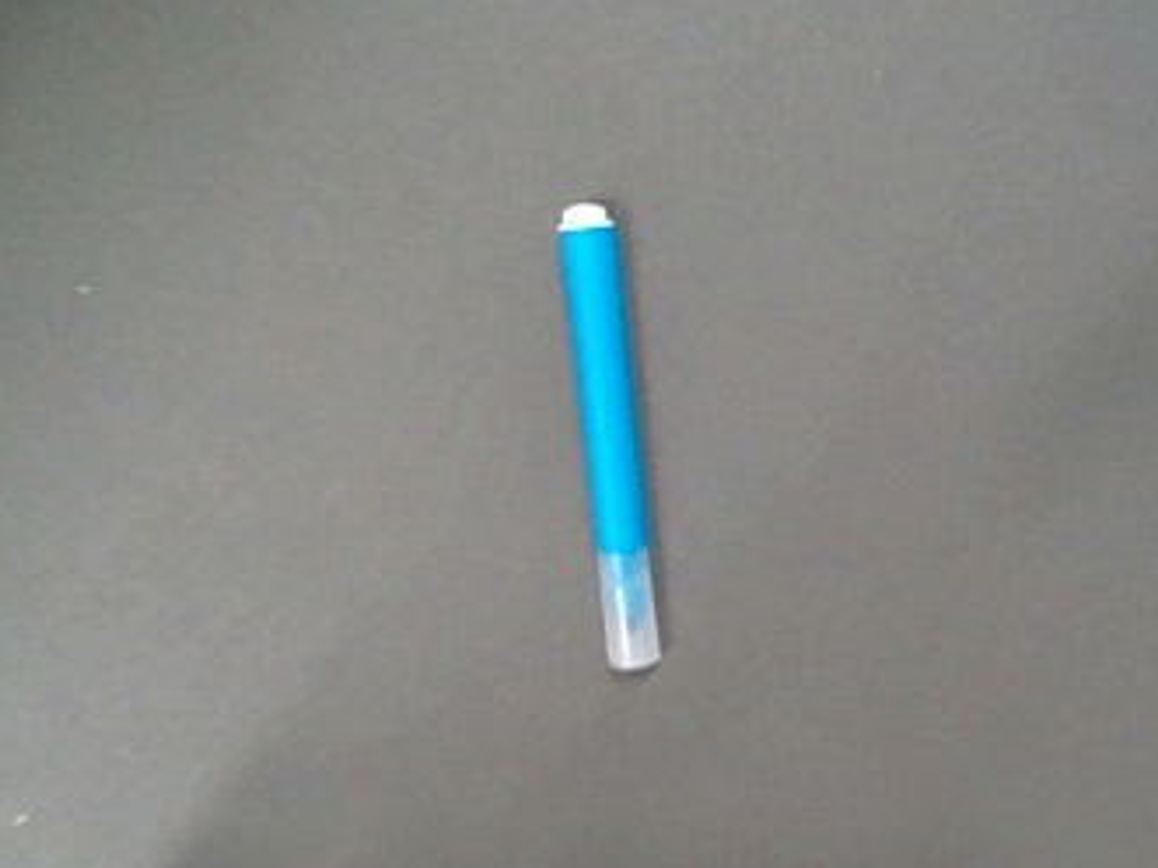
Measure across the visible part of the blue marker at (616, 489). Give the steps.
True size ≈ 13.5 cm
Endpoints: (583, 203), (638, 669)
Apparent size = √((638 − 583)² + (669 − 203)²) = 469 px
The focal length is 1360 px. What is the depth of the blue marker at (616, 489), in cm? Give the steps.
Depth = focal length × true size / apparent size = 1360 × 13.5 / 469 = 39.1 cm
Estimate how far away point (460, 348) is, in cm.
39.3
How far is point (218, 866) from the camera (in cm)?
42.9
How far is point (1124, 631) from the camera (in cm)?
41.2
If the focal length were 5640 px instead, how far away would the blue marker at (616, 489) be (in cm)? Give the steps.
Depth = focal length × true size / apparent size = 5640 × 13.5 / 469 = 162.3 cm
